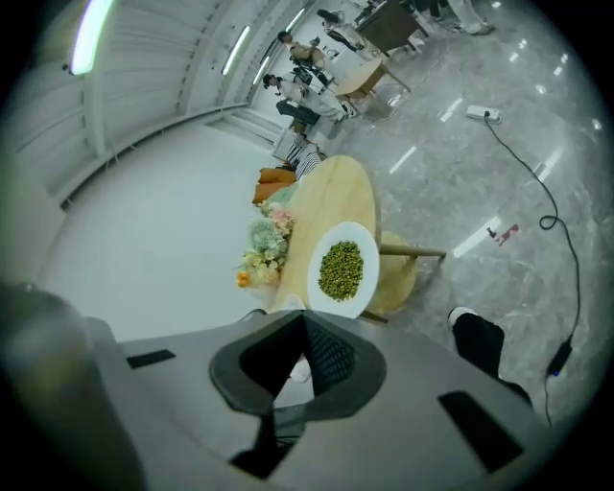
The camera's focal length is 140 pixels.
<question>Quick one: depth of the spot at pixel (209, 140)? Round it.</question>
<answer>185 centimeters</answer>
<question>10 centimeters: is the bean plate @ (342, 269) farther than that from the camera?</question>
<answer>Yes</answer>
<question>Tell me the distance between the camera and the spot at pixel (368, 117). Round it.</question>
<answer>139 centimeters</answer>
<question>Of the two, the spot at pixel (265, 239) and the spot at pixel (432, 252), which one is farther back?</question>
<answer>The spot at pixel (432, 252)</answer>
